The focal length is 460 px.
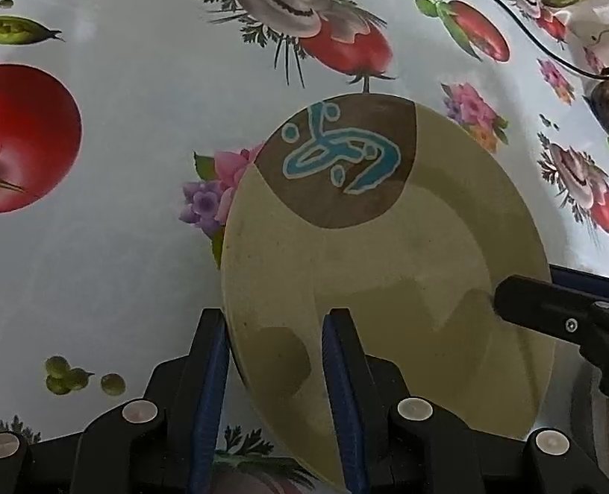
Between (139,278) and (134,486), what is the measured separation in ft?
0.300

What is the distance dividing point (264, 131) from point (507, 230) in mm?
113

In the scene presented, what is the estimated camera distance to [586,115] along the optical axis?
1.219 feet

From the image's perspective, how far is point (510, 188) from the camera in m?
0.188

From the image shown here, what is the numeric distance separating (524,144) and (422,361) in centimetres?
19.9

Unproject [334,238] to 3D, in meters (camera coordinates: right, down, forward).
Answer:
(0.010, -0.003, 0.151)

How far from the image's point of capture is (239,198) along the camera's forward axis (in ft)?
0.424

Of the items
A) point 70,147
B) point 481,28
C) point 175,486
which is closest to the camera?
point 175,486

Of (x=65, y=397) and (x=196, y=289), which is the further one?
(x=196, y=289)

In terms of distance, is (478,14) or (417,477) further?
(478,14)

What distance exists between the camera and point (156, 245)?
0.499ft

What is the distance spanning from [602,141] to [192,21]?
1.260 ft

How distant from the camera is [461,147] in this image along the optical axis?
18.3 cm

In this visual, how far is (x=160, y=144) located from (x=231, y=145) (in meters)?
0.029

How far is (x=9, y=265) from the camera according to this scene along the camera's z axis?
127 mm

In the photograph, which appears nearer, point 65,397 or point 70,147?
point 65,397

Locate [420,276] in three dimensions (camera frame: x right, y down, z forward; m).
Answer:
(0.043, 0.011, 0.166)

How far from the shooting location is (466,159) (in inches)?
7.21

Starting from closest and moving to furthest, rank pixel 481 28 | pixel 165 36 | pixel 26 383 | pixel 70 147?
1. pixel 26 383
2. pixel 70 147
3. pixel 165 36
4. pixel 481 28

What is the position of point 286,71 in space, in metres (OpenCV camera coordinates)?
(-0.008, -0.084, 0.208)

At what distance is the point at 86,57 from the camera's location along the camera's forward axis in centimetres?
16.4

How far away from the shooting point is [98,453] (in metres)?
0.065

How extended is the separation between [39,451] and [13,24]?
17.6 centimetres
